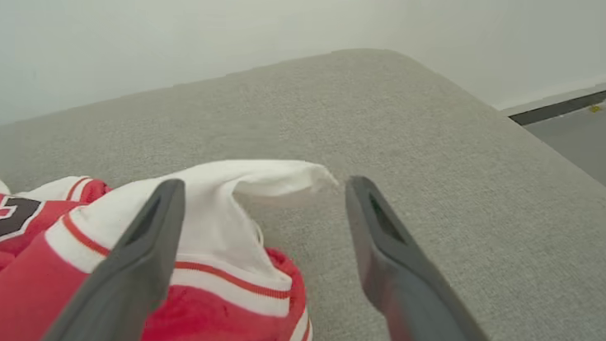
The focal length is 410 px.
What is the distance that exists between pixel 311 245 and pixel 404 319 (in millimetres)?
184

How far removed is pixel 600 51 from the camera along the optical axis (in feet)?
2.849

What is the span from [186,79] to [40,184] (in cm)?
34.1

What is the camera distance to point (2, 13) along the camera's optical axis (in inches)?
19.37

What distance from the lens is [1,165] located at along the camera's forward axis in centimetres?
33.8

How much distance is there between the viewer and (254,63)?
2.086 feet

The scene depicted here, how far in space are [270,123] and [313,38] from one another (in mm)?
322

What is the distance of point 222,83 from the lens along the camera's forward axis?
0.453 metres

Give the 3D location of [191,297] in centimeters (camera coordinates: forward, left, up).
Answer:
(18.6, 5.2, -6.0)

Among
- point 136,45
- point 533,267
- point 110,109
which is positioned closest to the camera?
point 533,267

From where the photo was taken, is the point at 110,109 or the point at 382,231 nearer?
the point at 382,231

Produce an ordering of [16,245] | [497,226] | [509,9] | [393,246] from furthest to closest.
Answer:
[509,9] → [497,226] → [16,245] → [393,246]

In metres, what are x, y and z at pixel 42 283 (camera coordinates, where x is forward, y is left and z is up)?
(0.164, 0.111, -0.048)

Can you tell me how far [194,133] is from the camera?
1.186ft

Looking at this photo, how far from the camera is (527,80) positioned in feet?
2.766

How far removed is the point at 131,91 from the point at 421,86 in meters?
0.417

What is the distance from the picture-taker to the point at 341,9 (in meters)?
0.636

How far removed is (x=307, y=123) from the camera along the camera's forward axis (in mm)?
370

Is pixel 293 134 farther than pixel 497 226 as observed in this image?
Yes

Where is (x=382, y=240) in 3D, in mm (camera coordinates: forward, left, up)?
(89, -17, -15)

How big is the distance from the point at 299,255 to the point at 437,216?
0.323 ft

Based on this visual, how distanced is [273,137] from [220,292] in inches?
7.52
